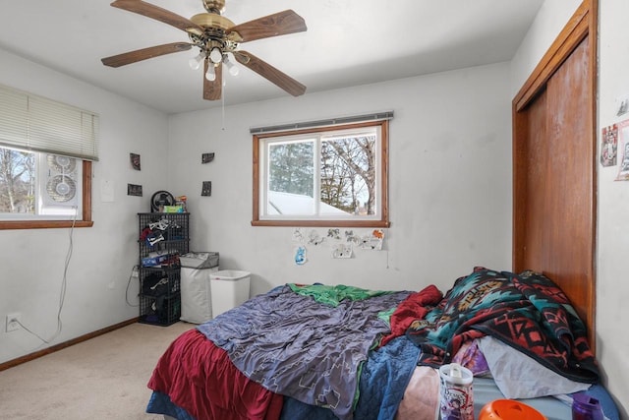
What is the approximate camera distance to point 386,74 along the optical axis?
2.90 metres

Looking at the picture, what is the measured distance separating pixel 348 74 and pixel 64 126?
2.60m

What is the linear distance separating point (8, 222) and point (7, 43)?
4.39 feet

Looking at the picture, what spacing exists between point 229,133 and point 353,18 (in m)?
2.09

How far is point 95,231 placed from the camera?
3.20 metres

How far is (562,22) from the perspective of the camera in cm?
163

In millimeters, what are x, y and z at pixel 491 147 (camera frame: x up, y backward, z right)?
(524, -2689, 1477)

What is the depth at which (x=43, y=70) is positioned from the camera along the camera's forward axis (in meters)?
2.75

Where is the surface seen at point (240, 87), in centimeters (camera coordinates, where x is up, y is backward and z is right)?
(121, -318, -73)

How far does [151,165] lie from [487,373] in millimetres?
3823

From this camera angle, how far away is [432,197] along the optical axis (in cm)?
287

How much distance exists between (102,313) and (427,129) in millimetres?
3641

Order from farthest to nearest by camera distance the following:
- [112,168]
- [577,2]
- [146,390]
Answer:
1. [112,168]
2. [146,390]
3. [577,2]

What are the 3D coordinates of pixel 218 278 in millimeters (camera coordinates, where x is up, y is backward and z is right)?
(-711, -3338, -991)

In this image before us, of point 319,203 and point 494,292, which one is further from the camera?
point 319,203

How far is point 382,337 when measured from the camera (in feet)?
5.85

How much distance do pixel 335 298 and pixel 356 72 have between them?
1958 mm

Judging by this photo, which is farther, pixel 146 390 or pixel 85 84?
pixel 85 84

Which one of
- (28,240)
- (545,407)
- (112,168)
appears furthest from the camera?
(112,168)

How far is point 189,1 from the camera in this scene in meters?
1.89

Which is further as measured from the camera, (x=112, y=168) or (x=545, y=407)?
(x=112, y=168)

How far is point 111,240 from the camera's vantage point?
11.0 ft

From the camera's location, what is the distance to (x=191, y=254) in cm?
364
